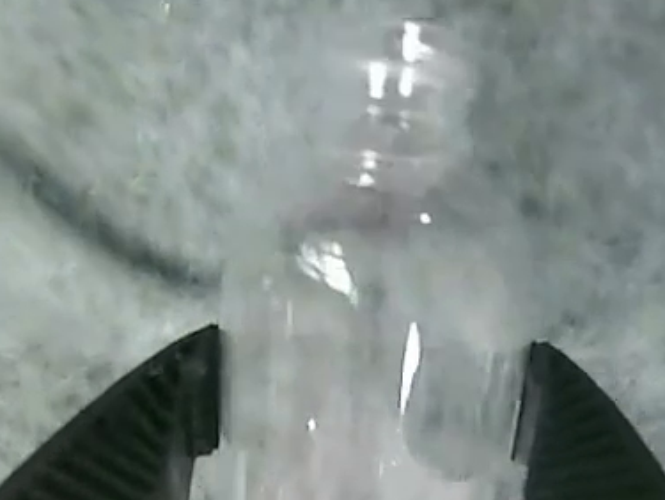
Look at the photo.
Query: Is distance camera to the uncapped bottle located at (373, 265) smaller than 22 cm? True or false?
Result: true
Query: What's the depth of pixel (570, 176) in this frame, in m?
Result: 0.123 m
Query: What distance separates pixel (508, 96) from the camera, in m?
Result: 0.116 m
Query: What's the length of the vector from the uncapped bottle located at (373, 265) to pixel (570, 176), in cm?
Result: 3.3 cm
